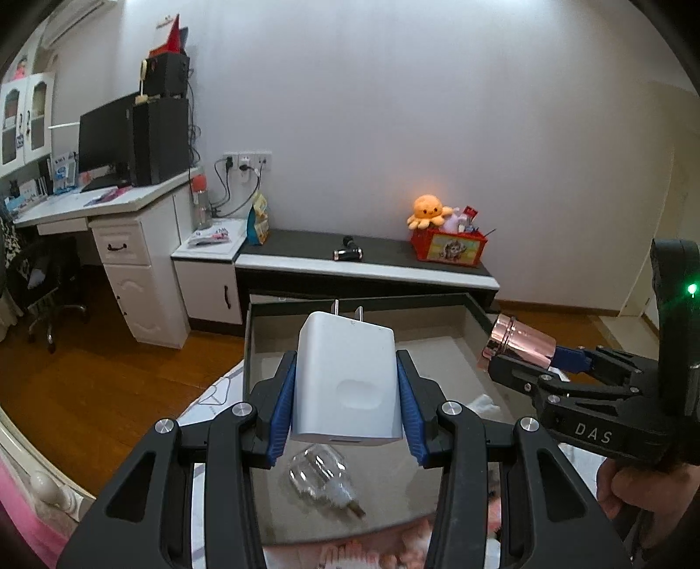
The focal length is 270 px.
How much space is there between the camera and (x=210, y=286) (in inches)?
41.73

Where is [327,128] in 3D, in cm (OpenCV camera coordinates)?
(-7.1, -71.6, 105.5)

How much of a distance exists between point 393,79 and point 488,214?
0.862 metres

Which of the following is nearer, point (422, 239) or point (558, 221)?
point (422, 239)

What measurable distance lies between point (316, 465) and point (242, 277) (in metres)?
0.978

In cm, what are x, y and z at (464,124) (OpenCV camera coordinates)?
(58.2, -78.8, 102.6)

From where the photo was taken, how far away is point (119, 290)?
2.852 ft

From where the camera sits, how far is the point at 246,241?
1160 mm

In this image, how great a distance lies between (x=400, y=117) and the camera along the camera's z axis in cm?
102.5

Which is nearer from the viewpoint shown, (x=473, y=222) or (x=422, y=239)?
(x=422, y=239)

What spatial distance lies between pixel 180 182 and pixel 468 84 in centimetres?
140.3

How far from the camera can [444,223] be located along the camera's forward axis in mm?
1126

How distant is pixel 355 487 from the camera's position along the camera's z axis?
179mm

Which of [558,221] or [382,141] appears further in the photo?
[558,221]

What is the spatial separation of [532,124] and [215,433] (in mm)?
1671

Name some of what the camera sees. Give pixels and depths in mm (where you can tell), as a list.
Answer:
- clear glass bulb (320, 477)
- white wall charger (348, 377): 97 mm

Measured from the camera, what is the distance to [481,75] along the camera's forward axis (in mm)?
867

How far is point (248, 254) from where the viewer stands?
107.7 cm
